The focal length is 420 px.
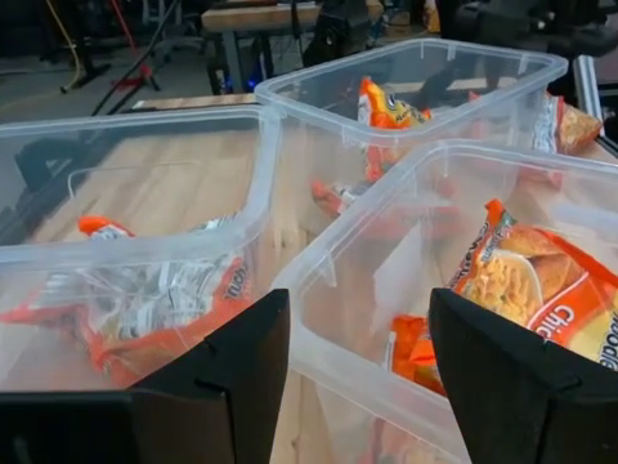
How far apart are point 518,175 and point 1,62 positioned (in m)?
5.85

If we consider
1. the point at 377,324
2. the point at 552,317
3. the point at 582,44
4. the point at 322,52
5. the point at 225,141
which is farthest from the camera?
the point at 322,52

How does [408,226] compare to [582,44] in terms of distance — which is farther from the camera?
[582,44]

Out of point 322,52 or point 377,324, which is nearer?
point 377,324

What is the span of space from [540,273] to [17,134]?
41.3 cm

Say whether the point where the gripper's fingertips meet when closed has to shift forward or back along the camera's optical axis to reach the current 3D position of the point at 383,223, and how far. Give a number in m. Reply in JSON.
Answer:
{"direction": "forward", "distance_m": 0.117}

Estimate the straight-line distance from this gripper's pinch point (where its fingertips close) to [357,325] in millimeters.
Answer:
123

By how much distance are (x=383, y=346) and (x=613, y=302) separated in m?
0.13

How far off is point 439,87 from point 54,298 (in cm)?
44.7

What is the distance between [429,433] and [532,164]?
0.18m

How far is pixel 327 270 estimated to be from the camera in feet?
0.62

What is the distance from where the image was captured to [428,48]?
0.48 m

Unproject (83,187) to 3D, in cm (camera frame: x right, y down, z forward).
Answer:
(-21.4, -4.2, 39.9)

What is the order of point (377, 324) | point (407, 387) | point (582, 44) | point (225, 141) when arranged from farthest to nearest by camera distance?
1. point (582, 44)
2. point (225, 141)
3. point (377, 324)
4. point (407, 387)

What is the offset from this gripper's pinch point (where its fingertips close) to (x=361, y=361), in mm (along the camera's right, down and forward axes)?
(5, 24, 33)

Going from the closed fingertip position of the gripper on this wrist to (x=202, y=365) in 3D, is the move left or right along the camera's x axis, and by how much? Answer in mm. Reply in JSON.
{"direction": "left", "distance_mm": 30}

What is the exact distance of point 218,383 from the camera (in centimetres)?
6.0

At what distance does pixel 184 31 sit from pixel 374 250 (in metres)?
4.77

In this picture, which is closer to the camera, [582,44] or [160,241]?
[160,241]

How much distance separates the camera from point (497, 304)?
8.38 inches

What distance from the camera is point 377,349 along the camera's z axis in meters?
0.26

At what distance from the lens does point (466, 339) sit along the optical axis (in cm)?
8.2

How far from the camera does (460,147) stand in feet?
0.84

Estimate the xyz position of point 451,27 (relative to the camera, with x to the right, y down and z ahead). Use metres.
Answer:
(0.180, -0.258, 0.521)

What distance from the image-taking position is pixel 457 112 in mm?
301

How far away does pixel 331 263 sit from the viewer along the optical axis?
190 millimetres

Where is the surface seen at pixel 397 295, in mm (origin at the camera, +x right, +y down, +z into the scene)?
(56, 40, 262)
